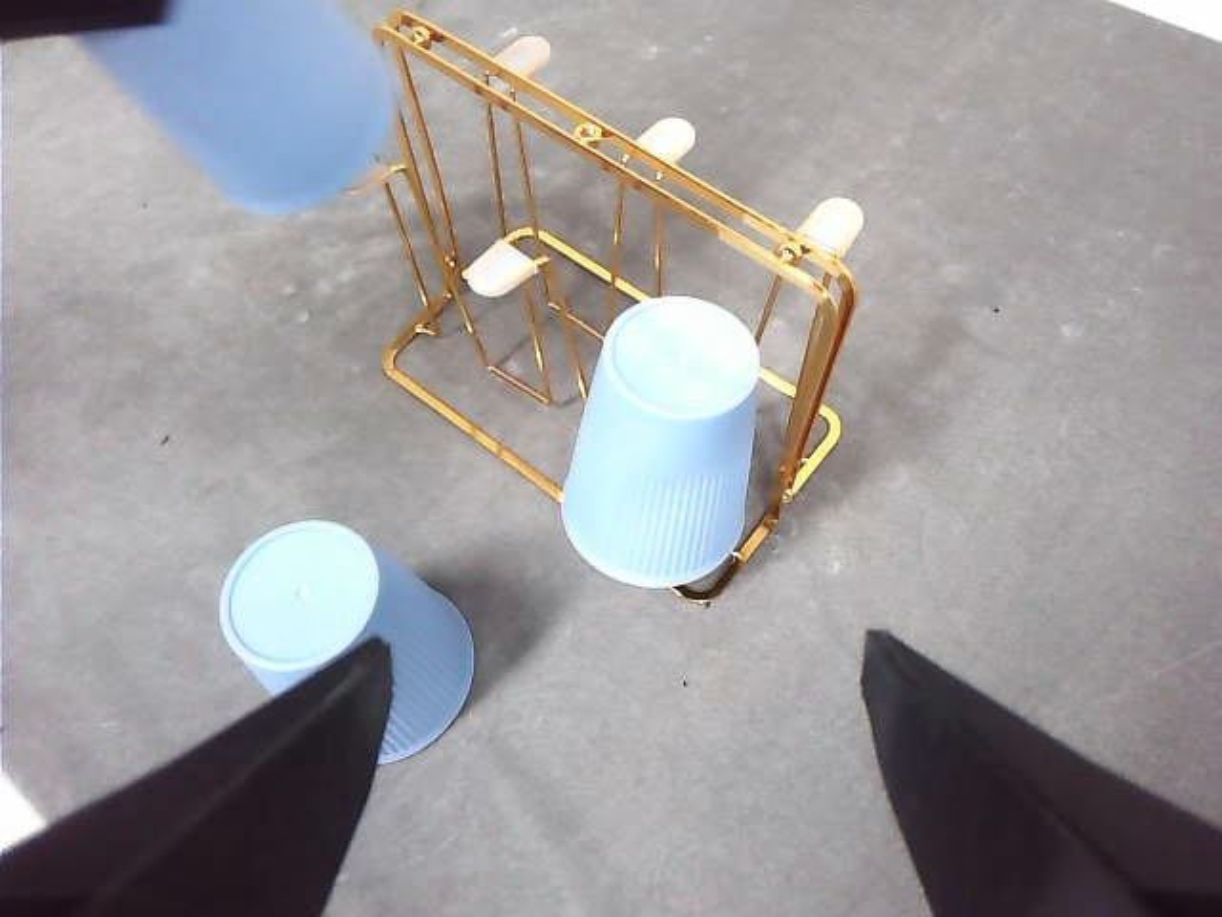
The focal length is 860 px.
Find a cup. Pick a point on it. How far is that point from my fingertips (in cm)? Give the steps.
Where the fingertips would meet: pixel (633, 662), depth: about 12.3 cm
Cup: pixel (655, 488), depth: about 31.2 cm
Ahead = object depth - fingertip depth = 31.2 - 12.3 = 18.9 cm
Right of the fingertips: about 1.0 cm
Down from the fingertips: about -1.8 cm
Straight-line distance = sqrt(ahead^2 + right^2 + down^2) = sqrt(18.9^2 + 1.0^2 + (-1.8)^2) = 19.0 cm
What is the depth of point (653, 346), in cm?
30.5
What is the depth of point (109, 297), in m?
0.509
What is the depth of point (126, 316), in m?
0.502
